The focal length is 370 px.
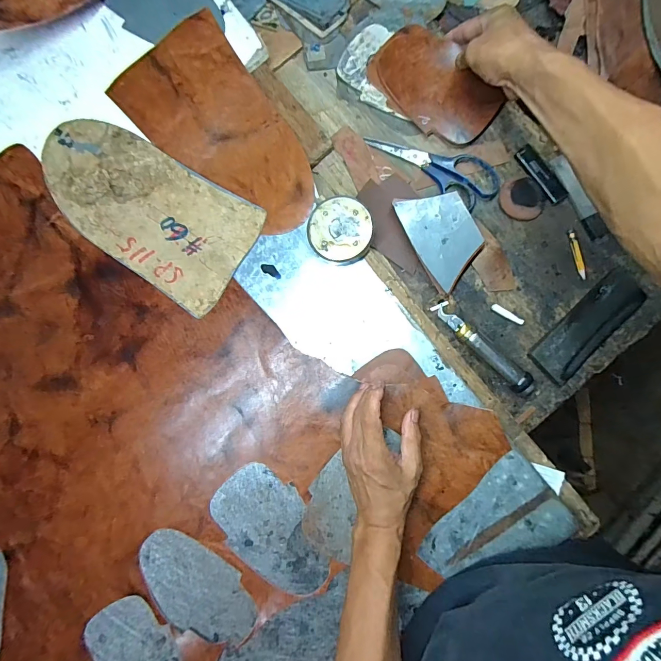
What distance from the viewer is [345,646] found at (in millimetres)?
330

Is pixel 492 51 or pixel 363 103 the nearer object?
pixel 492 51

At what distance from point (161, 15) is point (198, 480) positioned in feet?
1.879

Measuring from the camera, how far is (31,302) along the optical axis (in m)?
0.469

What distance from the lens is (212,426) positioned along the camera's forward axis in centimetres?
44.9

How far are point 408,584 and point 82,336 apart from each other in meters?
0.494

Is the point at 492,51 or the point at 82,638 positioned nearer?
the point at 492,51

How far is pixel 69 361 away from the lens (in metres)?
0.456

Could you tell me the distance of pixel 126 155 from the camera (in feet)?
1.494

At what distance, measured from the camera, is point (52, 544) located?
1.495 feet

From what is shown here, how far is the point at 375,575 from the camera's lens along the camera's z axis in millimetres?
350

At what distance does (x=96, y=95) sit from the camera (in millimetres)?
457

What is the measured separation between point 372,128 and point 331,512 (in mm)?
486

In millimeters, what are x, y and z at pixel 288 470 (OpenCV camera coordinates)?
(-50, 168, 440)

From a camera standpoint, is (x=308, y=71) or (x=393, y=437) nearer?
(x=393, y=437)

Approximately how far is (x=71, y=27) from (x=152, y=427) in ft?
1.674

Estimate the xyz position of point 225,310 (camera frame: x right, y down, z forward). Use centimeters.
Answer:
(-13.2, -2.5, 45.7)

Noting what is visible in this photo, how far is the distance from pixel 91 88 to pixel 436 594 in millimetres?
726

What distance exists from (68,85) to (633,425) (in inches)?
68.02

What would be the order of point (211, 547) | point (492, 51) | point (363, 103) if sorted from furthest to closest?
point (363, 103), point (211, 547), point (492, 51)

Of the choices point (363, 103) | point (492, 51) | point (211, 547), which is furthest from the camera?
point (363, 103)

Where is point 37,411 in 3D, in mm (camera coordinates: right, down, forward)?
(-370, 103, 462)

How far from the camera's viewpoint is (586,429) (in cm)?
126.7
